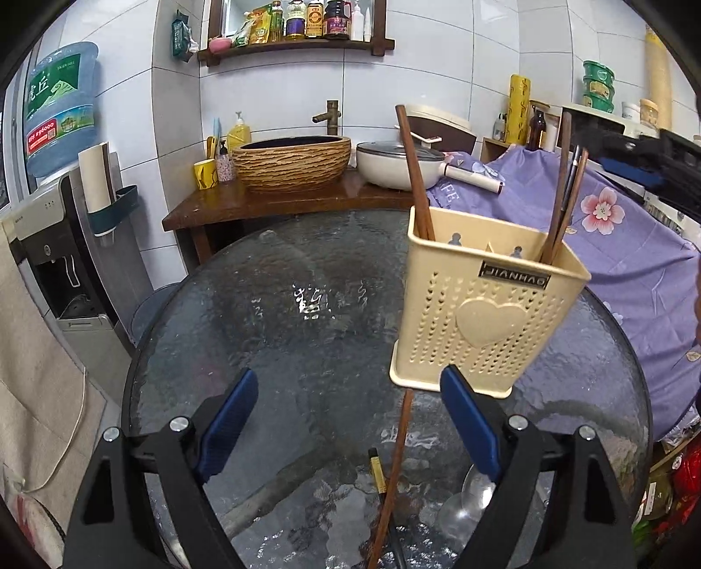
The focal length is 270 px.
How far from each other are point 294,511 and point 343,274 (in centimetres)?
32.9

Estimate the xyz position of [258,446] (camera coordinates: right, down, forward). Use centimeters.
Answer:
(-8.1, 13.3, 20.1)

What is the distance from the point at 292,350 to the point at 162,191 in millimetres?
725

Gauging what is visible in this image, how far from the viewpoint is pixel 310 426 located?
221 mm

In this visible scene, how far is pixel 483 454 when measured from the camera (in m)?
0.07

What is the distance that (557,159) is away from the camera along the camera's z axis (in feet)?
2.23

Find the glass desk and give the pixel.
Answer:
[285, 307]

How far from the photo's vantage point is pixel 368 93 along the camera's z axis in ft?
2.91

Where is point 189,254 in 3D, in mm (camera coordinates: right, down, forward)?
(-566, -147, 814)

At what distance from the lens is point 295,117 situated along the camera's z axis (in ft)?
2.99

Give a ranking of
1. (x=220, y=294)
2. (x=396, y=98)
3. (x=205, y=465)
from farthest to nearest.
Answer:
(x=396, y=98) → (x=220, y=294) → (x=205, y=465)

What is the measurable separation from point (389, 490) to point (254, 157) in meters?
0.77

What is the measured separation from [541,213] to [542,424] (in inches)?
29.14

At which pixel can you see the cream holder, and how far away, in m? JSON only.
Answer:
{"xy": [486, 302], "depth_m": 0.171}

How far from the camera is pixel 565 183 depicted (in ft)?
0.56

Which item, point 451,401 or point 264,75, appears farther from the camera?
point 264,75

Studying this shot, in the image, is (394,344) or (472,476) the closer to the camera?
(472,476)

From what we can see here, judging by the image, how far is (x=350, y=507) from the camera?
16.2 centimetres

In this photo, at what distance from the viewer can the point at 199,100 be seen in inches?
29.65
